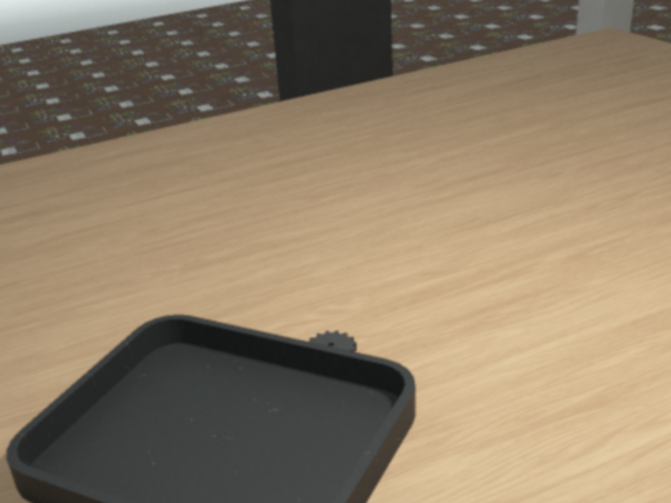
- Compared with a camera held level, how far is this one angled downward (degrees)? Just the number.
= 28
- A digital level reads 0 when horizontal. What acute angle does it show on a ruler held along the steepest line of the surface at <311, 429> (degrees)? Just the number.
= 0
